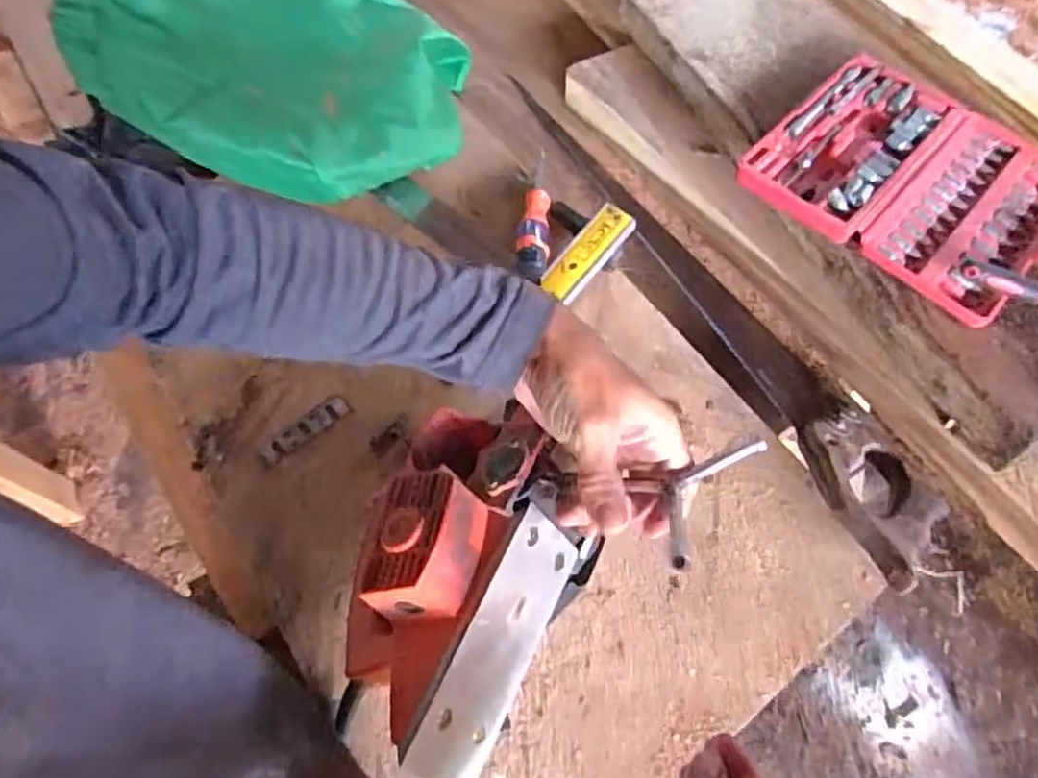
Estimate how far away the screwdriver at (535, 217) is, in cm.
65.7
